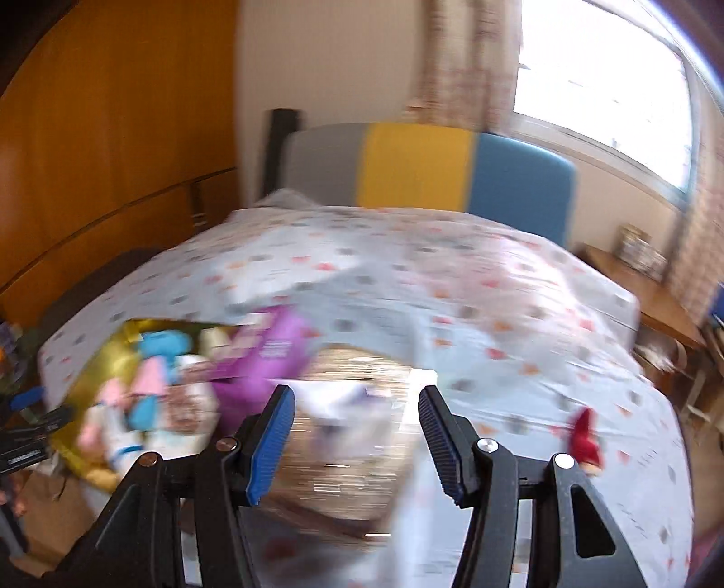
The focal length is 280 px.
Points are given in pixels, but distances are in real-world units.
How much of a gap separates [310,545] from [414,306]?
40.0cm

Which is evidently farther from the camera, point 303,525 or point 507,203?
point 507,203

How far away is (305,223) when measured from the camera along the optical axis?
2.340 feet

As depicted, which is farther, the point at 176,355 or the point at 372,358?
the point at 176,355

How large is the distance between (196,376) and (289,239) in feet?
1.421

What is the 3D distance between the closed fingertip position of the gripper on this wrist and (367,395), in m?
0.088

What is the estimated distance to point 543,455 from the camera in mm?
255

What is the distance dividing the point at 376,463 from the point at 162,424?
25.6 centimetres

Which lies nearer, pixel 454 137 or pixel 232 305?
pixel 232 305

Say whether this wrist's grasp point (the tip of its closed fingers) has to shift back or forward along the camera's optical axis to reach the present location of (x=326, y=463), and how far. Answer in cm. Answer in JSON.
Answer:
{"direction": "forward", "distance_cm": 4.1}

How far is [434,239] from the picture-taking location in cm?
73.1

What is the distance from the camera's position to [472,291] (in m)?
0.518

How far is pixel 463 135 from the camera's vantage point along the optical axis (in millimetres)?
737

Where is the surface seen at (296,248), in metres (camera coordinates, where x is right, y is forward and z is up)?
(-0.136, 0.614, 0.155)

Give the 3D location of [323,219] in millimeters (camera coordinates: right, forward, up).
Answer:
(-98, 810, 294)

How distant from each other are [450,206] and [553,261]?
1.246 feet

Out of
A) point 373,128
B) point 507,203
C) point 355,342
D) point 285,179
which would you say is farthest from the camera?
point 285,179

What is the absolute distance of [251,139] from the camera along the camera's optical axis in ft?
4.063

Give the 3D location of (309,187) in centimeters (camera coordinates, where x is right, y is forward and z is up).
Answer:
(-17.9, 99.7, 50.1)

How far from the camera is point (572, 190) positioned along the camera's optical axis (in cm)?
63.4

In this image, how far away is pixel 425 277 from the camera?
0.609m

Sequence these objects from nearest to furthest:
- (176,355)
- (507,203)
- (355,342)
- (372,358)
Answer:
1. (372,358)
2. (176,355)
3. (355,342)
4. (507,203)

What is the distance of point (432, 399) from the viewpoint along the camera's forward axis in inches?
4.06

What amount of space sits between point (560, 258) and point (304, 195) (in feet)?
3.019

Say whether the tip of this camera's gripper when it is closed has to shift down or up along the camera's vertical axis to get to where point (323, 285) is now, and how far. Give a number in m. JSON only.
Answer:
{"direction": "up", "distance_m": 0.095}

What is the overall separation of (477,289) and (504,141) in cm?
60.7

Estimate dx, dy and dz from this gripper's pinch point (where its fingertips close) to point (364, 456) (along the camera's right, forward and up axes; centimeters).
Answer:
(0.5, 4.6, -6.1)
